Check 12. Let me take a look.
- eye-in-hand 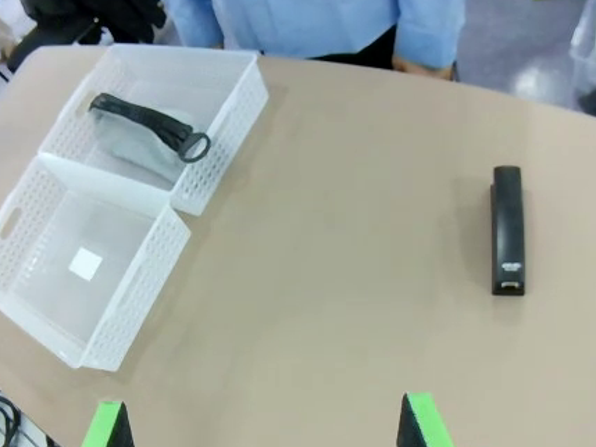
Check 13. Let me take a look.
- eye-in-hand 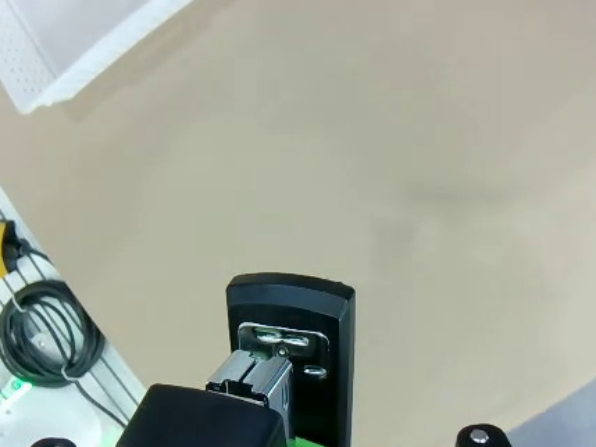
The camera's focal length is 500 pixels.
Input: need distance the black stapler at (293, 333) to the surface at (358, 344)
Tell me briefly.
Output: The distance is about 34 centimetres.
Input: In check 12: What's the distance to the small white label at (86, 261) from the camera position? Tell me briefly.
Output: 64 centimetres, roughly.
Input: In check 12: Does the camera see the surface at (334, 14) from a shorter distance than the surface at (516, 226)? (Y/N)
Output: N
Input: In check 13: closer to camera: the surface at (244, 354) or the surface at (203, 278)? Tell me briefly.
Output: The surface at (244, 354) is nearer the lens.
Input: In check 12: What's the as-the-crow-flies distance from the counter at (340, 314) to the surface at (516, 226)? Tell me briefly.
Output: Best guess: 19 centimetres.
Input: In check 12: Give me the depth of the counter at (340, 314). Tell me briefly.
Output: 50 centimetres from the camera.
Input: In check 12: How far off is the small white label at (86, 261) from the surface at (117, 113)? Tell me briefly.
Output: 20 centimetres
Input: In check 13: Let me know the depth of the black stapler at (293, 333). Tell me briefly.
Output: It's about 13 centimetres away.
